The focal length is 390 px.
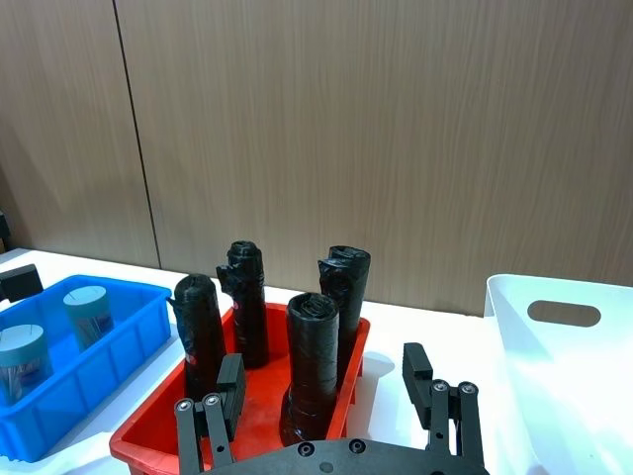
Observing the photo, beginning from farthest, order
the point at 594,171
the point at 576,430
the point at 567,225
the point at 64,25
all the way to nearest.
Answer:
1. the point at 64,25
2. the point at 567,225
3. the point at 594,171
4. the point at 576,430

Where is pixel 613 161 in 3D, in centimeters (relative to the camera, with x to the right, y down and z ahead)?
(36.1, -9.2, 46.6)

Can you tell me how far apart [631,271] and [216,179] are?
0.615 m

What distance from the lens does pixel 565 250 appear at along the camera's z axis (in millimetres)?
521

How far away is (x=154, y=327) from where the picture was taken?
515 mm

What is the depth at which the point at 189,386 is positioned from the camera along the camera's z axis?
0.377m

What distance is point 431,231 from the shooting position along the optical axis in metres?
0.571

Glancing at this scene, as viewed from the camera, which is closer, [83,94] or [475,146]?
[475,146]

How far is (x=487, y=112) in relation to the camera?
492 mm

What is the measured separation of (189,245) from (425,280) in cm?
42.3

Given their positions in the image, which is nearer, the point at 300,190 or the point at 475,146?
the point at 475,146

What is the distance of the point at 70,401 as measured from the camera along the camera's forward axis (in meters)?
0.397

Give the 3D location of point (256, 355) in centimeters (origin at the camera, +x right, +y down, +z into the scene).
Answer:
(-7.2, 14.6, 48.2)

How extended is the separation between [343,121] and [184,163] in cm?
28.7

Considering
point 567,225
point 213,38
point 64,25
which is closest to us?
point 567,225

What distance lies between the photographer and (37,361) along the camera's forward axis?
41.6 centimetres

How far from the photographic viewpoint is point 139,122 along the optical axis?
66.1cm

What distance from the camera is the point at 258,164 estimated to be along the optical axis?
2.036ft

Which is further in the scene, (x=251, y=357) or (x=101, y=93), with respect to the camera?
(x=101, y=93)

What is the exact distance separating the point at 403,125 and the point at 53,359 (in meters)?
0.565

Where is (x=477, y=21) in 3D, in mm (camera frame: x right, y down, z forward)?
(194, -259, 461)

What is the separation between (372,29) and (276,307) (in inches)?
14.95

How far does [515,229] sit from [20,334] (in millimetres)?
617
